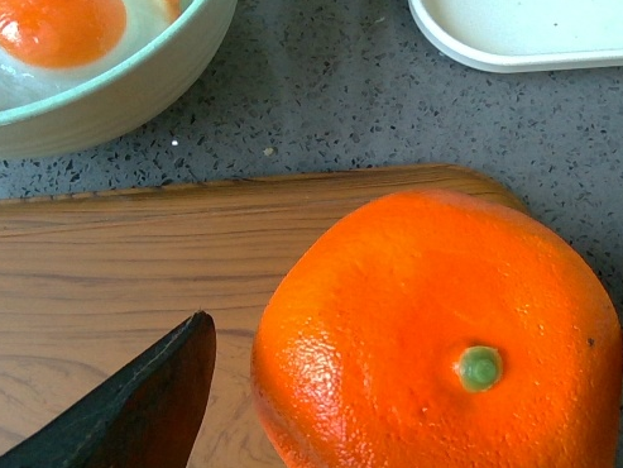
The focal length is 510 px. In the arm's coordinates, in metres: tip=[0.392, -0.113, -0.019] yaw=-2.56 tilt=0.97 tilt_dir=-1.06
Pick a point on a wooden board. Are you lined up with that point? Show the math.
Wooden board: at (78, 280)
Spot straight below the gripper: (412, 331)
Error right in the picture ≈ -0.084 m
Error up in the picture ≈ 0.019 m
Picture right, in the arm's axes = (cos(yaw), sin(yaw)) = (cos(-2.56), sin(-2.56)) = (-0.836, -0.549)
Picture up, in the arm's axes = (-sin(yaw), cos(yaw)) = (0.549, -0.836)
Move = error right × picture right + error up × picture up = -0.084 × (-0.836, -0.549) + 0.019 × (0.549, -0.836) = (0.081, 0.030) m
New position = tip + move = (0.392, -0.113) + (0.081, 0.030) = (0.473, -0.083) m
Length of the move = √(0.081² + 0.030²) = 0.086 m
Lined up (within 0.02 m)? 0.086 ≥ 0.02, so no
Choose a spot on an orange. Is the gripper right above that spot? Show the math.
Orange: at (437, 353)
Spot straight below the gripper: (412, 331)
Error right in the picture ≈ 0.001 m
Error up in the picture ≈ -0.008 m
Picture right, in the arm's axes = (cos(yaw), sin(yaw)) = (cos(-2.56), sin(-2.56)) = (-0.836, -0.549)
Picture up, in the arm's axes = (-sin(yaw), cos(yaw)) = (0.549, -0.836)
Move = error right × picture right + error up × picture up = 0.001 × (-0.836, -0.549) + (-0.008) × (0.549, -0.836) = (-0.005, 0.006) m
New position = tip + move = (0.392, -0.113) + (-0.005, 0.006) = (0.387, -0.107) m
Length of the move = √((-0.005)² + 0.006²) = 0.008 m
Lined up (within 0.02 m)? 0.008 < 0.02, so yes
